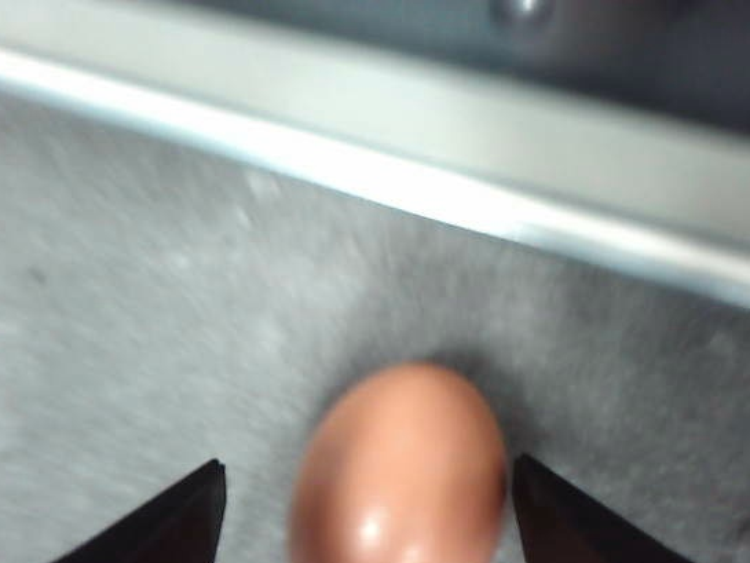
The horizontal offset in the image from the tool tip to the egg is 0.5cm to the right.
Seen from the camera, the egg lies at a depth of 11.4cm.
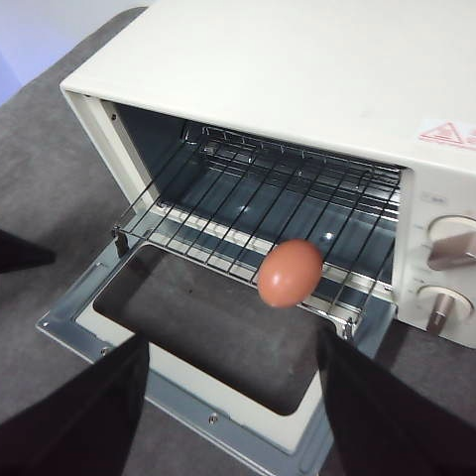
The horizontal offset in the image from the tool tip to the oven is 11.1cm to the right.
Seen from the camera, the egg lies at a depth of 34.2cm.
